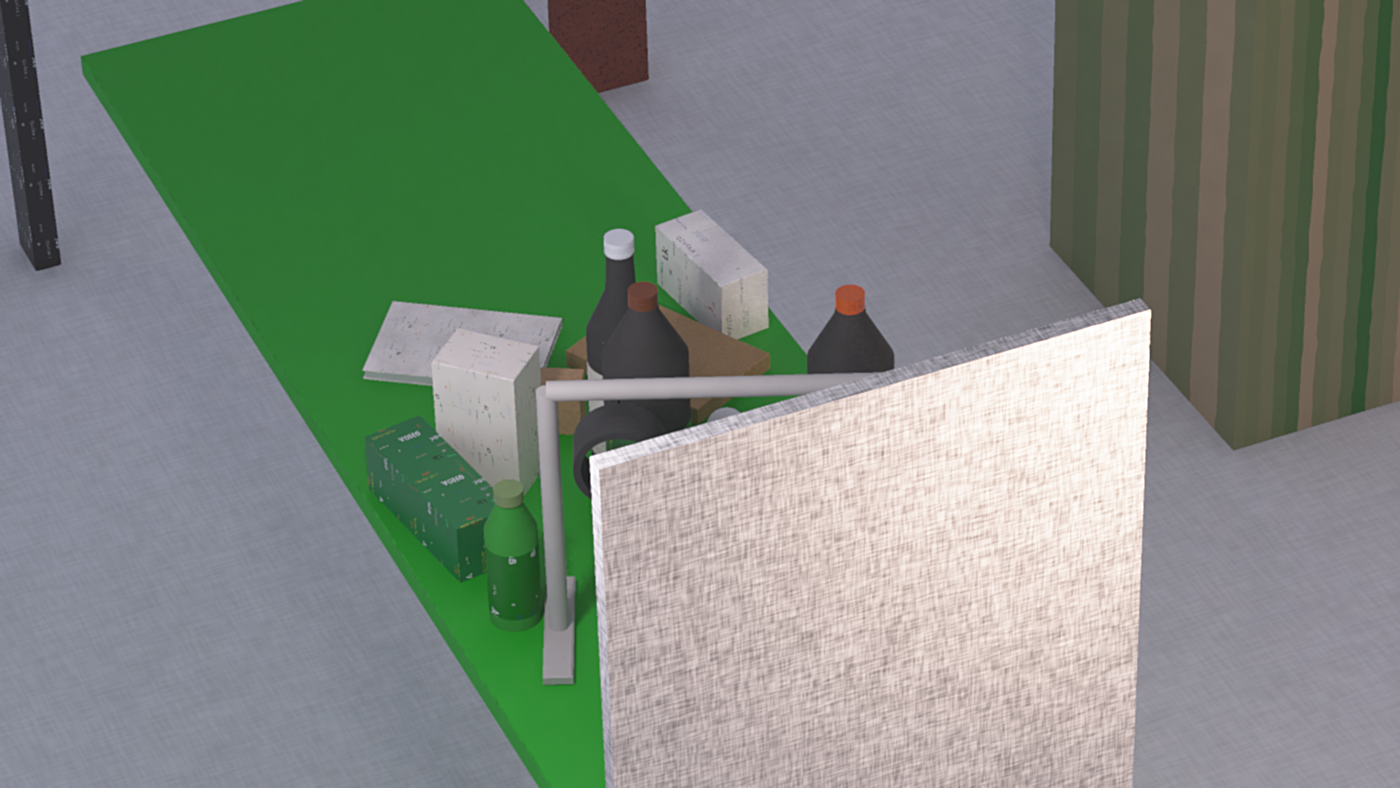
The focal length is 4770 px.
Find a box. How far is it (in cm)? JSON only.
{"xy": [432, 493], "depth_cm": 489.0}
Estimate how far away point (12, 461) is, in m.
6.59
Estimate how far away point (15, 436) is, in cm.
663.6
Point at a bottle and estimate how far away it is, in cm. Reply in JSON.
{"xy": [512, 560], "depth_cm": 476.3}
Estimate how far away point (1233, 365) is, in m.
6.46
